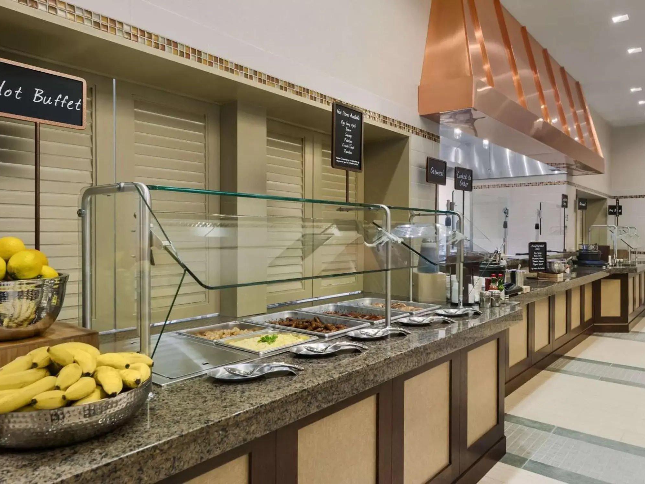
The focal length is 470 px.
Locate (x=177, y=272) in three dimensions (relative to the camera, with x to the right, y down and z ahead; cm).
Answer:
(-46, 10, 151)

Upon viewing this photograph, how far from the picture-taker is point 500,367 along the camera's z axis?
9.16ft

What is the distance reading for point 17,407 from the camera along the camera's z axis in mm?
991

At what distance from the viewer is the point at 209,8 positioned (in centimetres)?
259

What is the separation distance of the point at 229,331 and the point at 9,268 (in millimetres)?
1054

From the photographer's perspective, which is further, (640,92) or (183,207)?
(640,92)

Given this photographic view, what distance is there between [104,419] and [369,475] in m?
1.13

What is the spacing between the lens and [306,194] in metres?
3.79

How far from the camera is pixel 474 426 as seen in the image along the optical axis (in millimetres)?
2562

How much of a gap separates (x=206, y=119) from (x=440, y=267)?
74.0 inches

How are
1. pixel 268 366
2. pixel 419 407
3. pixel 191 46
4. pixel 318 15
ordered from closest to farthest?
pixel 268 366 < pixel 419 407 < pixel 191 46 < pixel 318 15

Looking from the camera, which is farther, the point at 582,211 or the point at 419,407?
the point at 582,211

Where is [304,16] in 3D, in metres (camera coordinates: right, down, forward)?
(-0.12, -1.52, 3.16)

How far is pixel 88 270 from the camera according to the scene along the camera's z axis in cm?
168

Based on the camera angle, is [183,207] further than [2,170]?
Yes

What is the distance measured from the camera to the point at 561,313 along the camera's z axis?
17.5 feet

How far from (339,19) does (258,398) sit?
2.94 metres

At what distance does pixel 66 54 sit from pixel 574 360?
539 centimetres

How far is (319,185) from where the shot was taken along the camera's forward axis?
12.9 ft

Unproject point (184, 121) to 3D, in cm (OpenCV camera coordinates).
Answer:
(-87, -76, 300)

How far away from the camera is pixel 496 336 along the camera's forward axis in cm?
275

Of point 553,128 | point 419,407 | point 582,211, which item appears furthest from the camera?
point 582,211

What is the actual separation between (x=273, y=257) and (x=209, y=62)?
1.40m
